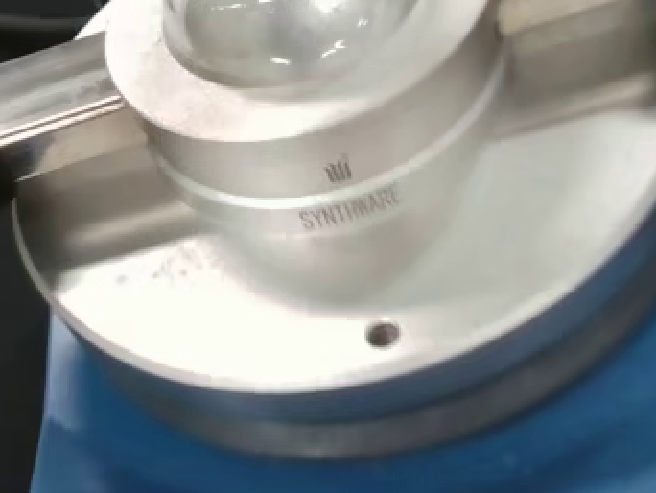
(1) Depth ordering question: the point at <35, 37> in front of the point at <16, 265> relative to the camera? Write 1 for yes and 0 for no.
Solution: 0
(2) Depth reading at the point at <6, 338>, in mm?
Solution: Along the camera's viewing axis, the point at <6, 338> is 343 mm out.
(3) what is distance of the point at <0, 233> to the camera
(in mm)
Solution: The distance from the camera to the point at <0, 233> is 371 mm.
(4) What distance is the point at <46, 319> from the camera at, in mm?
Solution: The camera depth at the point at <46, 319> is 344 mm.
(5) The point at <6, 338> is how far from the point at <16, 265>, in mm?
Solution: The distance from the point at <16, 265> to the point at <6, 338> is 28 mm.
